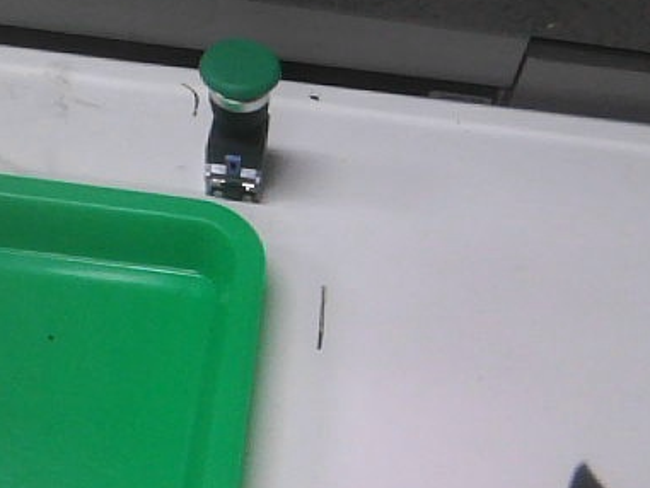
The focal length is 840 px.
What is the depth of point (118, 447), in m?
0.360
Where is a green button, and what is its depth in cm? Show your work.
Position in the image: (239, 70)
Opposite edges: (200, 70), (278, 70)
Apparent size = 278 - 200 = 78 px
Real size ~ 3.6 cm
Depth = focal length * real size / apparent size = 840 * 3.6 / 78 = 38.8 cm
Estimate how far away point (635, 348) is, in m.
0.419
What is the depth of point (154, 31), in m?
0.489
